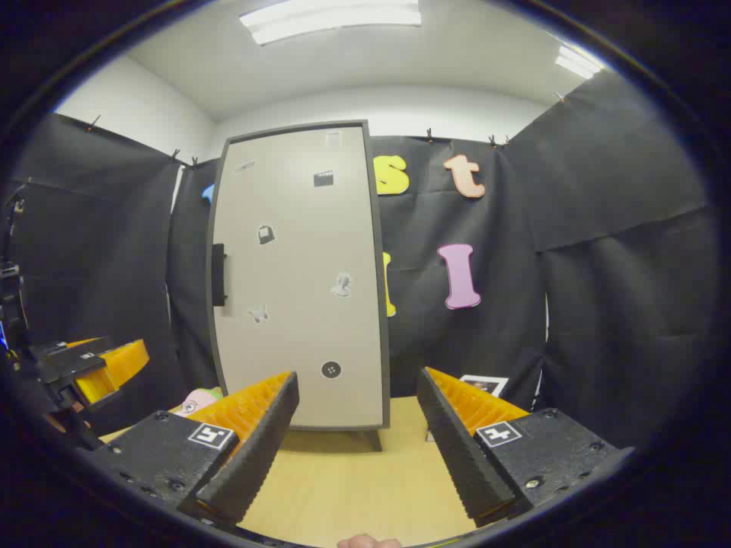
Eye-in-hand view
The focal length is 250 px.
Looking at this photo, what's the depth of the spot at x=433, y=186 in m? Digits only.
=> 1.079
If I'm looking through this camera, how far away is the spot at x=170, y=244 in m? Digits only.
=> 0.962
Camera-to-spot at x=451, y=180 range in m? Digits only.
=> 1.073
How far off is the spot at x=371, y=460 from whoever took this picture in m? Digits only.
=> 0.450
